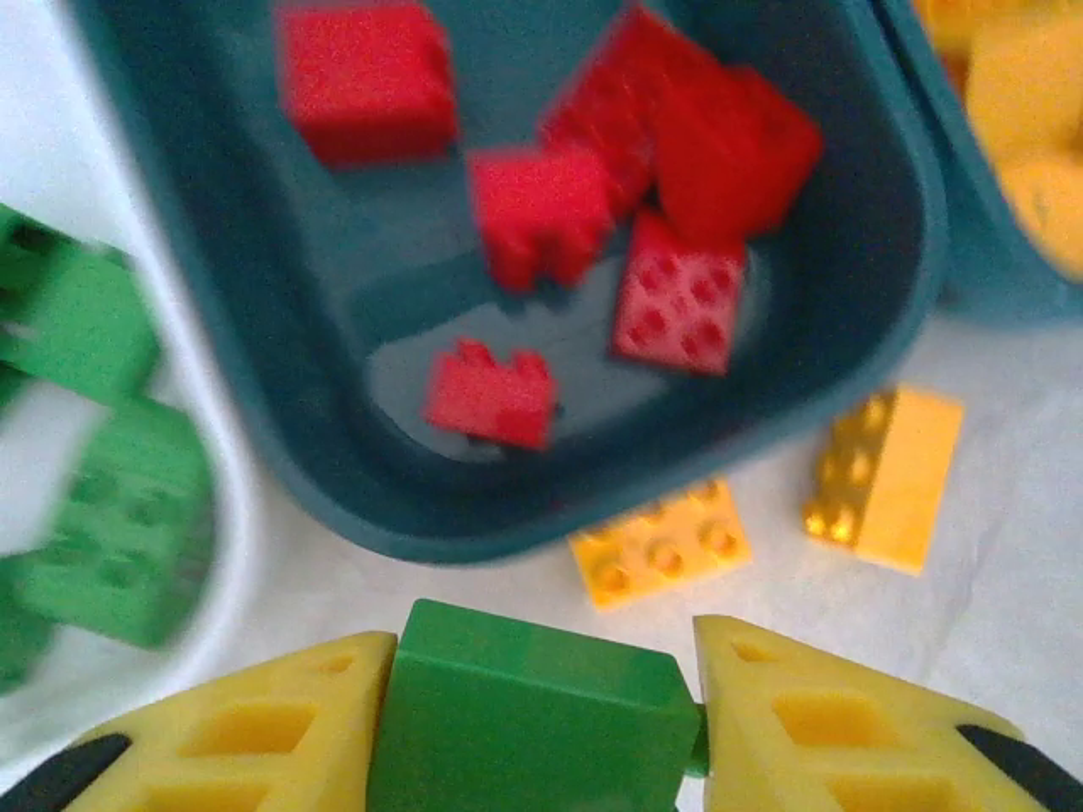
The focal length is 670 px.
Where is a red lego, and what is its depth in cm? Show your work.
Position in the image: (366, 71)
Opposite edges: (284, 89), (451, 76)
Size in pixels = sqrt((451 - 284)^2 + (89 - 76)^2) = 168 px
Physical size ≈ 4.5 cm
Distance from the camera = focal length * physical size / size in pixels = 670 * 4.5 / 168 = 17.9 cm
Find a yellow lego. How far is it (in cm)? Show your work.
Position in the image: (882, 472)
Opposite edges: (859, 556), (907, 388)
Size in pixels = sqrt((907 - 859)^2 + (556 - 388)^2) = 175 px
Physical size ≈ 4.7 cm
Distance from the camera = focal length * physical size / size in pixels = 670 * 4.7 / 175 = 18.0 cm
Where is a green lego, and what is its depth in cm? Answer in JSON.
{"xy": [510, 714], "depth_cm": 7.4}
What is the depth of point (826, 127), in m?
0.169
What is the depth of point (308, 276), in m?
0.201
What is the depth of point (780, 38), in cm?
17.2
